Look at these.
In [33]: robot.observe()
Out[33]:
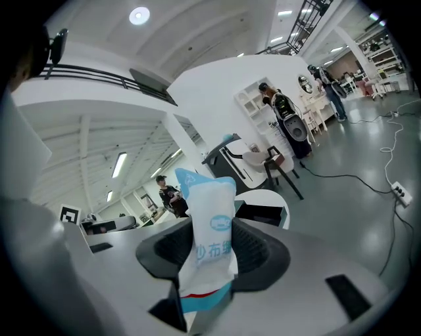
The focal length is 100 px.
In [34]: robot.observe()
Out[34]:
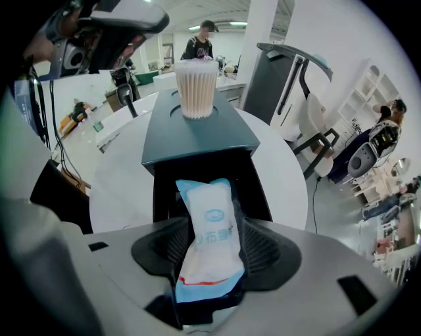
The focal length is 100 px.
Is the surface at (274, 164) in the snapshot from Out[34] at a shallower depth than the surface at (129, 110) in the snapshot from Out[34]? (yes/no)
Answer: yes
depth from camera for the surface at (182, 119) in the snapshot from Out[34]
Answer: Close to 0.15 m.
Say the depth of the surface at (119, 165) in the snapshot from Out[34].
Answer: That's 0.18 m.
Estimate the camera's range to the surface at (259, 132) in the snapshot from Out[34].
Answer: Its depth is about 0.26 m.
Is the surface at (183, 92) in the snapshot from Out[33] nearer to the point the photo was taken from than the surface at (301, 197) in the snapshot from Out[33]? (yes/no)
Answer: no
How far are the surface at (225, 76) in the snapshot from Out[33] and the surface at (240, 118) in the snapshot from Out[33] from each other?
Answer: That's roughly 1.29 m.
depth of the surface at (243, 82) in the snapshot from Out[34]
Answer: Maybe 1.15 m.
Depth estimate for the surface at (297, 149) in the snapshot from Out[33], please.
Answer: About 1.61 m from the camera.
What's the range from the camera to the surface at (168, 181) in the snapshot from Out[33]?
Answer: Roughly 6.15 m.
